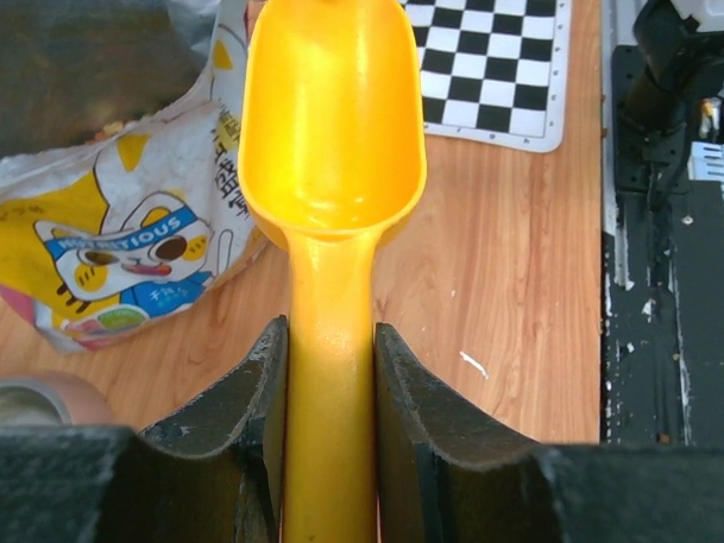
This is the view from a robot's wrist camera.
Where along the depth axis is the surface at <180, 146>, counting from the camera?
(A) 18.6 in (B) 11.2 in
(B)
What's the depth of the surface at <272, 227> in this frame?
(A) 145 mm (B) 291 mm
(A)
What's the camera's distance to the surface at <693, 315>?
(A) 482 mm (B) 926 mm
(A)
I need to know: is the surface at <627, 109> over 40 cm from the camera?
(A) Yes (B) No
(A)
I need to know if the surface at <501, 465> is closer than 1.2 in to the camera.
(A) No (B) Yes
(A)
